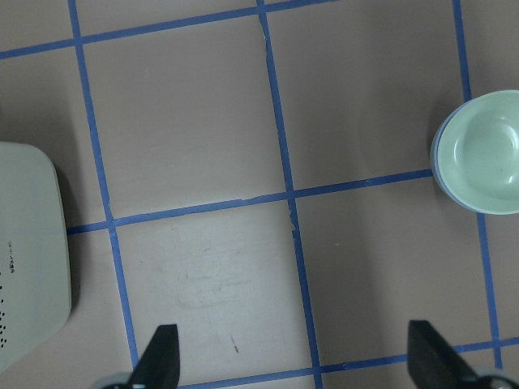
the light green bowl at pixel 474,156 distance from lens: 472 millimeters.
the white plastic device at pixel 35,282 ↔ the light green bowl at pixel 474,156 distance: 543 millimeters.
